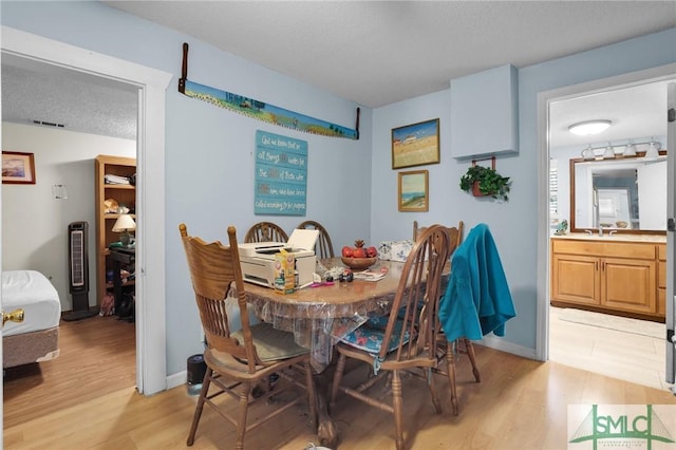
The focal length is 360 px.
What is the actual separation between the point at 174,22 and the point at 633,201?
200 inches

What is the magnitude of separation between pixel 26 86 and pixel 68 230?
5.73ft

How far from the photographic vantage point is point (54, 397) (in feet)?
7.09

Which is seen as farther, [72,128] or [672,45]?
[72,128]

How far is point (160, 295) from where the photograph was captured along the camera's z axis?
85.4 inches

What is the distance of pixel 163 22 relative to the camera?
6.99 feet

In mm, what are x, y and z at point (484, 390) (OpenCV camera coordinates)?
(913, 1031, 2217)

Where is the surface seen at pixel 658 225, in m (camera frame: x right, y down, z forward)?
(3.70, 0.01, 4.11)

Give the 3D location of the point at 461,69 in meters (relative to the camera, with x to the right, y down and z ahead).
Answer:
(0.96, -1.21, 2.77)

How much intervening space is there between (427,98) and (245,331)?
2777mm

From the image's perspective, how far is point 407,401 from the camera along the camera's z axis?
2.07 meters

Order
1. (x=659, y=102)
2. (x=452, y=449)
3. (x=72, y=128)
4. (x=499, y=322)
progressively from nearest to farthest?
(x=452, y=449)
(x=499, y=322)
(x=659, y=102)
(x=72, y=128)

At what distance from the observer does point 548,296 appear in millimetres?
2717

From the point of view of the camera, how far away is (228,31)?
2229mm

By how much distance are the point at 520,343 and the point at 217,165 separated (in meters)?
2.67

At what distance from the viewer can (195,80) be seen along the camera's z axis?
2.33m

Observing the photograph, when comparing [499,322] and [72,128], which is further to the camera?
[72,128]

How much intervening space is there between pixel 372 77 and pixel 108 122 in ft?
9.43

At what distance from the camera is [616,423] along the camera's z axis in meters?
1.88

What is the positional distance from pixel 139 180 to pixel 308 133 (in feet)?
4.73

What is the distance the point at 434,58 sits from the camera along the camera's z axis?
2598 millimetres

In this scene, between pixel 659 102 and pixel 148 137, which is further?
pixel 659 102

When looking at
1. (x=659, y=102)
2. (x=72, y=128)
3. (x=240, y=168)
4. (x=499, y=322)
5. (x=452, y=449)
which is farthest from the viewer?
(x=72, y=128)
